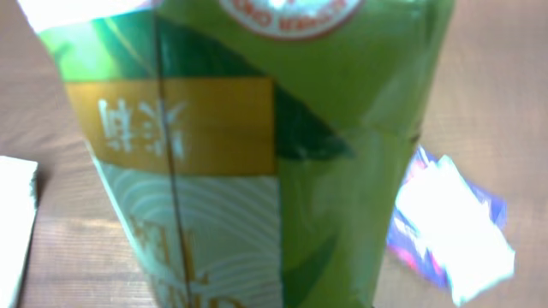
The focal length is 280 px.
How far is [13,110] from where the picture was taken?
40.3cm

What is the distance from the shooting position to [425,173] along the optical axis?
1.269 feet

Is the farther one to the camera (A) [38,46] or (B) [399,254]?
(A) [38,46]

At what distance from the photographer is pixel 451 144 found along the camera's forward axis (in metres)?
0.393

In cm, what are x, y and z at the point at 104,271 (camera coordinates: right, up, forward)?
(-22.5, -16.1, 37.2)

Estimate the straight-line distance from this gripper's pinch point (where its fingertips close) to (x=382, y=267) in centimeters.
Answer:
33.7

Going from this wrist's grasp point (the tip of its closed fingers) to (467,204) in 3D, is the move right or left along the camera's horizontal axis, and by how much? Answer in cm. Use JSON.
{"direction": "right", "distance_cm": 27.2}

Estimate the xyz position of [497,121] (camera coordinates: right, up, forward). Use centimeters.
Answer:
(32.5, 4.4, 39.7)

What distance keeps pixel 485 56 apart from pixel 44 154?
0.661m

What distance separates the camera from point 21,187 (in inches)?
15.28

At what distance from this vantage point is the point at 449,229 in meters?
0.376

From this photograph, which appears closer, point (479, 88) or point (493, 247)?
point (493, 247)

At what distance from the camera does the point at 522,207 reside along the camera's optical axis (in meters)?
0.380

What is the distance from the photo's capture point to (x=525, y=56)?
40.9 centimetres

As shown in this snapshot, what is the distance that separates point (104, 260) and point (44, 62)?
30.6 centimetres

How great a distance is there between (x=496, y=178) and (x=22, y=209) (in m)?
0.664

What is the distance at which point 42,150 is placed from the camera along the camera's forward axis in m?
0.395

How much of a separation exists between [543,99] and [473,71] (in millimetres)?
105

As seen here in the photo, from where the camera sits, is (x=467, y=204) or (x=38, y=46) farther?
(x=38, y=46)

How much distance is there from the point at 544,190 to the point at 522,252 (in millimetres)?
93

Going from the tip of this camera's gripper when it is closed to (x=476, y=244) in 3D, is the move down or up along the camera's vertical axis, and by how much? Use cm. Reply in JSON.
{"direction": "down", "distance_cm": 9.0}

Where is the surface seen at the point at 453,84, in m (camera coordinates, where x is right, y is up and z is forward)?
(0.267, 0.101, 0.404)

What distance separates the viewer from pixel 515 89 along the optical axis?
40.3cm

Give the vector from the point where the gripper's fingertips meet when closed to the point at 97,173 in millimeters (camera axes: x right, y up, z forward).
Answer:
(-247, 6, 296)

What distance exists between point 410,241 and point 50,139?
527 mm
